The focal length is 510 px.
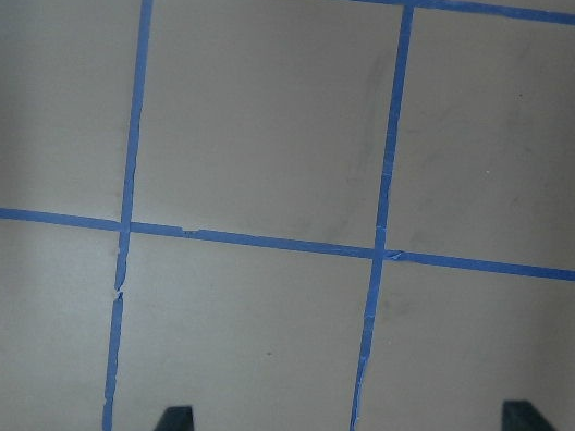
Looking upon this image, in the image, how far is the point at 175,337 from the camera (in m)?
0.49

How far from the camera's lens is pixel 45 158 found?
0.49 m

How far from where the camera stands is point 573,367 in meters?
0.48

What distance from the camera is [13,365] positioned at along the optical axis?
50.0 cm

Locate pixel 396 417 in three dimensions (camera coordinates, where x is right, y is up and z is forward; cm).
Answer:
(10.7, -19.8, 48.6)

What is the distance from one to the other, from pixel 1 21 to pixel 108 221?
8.27 inches

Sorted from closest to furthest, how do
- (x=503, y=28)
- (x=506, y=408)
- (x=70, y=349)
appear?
1. (x=506, y=408)
2. (x=503, y=28)
3. (x=70, y=349)

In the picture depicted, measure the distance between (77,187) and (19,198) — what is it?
5.8 cm

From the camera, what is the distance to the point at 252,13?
47.6 cm

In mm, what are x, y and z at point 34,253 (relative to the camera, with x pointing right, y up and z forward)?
(-243, -36, 494)

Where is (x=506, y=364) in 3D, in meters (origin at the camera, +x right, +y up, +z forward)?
(0.213, -0.144, 0.479)

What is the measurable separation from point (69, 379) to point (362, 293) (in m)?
0.30

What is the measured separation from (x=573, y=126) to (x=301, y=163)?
25.7 centimetres

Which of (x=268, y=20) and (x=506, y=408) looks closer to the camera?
(x=506, y=408)

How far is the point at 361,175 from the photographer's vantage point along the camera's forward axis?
18.79 inches

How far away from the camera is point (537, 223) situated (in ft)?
1.55

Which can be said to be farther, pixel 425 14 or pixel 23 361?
pixel 23 361

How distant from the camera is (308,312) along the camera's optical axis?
19.10 inches

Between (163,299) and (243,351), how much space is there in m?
0.09

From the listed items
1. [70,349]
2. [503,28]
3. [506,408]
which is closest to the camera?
[506,408]

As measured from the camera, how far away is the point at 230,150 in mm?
482

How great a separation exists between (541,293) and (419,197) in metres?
0.15
